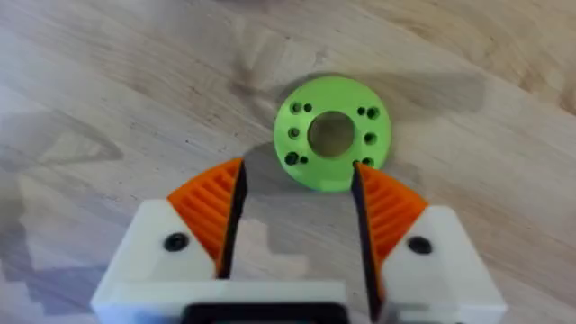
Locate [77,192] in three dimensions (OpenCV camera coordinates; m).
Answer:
(-0.187, 0.031, 0.287)

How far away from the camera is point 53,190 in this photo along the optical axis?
28.8cm

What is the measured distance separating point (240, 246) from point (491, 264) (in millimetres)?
215

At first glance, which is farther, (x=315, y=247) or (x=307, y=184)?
(x=315, y=247)

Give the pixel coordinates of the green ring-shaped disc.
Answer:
(332, 134)

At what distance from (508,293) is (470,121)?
153 mm

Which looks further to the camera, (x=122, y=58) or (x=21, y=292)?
(x=21, y=292)

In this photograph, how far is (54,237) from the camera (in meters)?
0.293

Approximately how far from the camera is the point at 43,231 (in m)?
0.293

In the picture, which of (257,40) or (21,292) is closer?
(257,40)

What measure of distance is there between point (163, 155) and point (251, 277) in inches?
5.16

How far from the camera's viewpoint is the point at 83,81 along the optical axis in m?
0.276

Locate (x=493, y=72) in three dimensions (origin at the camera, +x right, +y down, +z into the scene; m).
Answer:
(0.160, -0.067, 0.261)

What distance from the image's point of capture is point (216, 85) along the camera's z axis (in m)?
0.272

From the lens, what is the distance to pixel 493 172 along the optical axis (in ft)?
0.886

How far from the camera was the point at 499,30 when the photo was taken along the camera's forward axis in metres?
0.258

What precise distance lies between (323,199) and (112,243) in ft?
0.623

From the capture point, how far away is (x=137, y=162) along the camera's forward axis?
28.2cm
